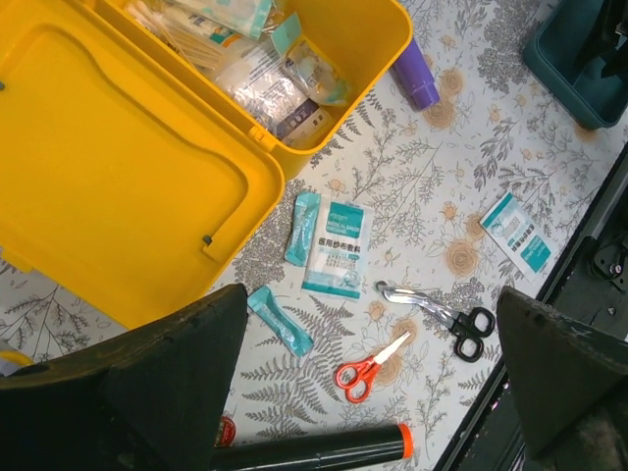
the purple tube ahead of fingertips along the tool axis ... 34.8 centimeters.
required lateral move for the lid @ 119,188 ... Left.
the small teal packet @ 297,340 lateral position vs fingertips ... Left 7.1 centimeters.
the purple tube left/right from fingers ... Right 4.1 centimeters.
left/right shift for the gauze dressing sachet @ 336,269 ... Left 3.6 centimeters.
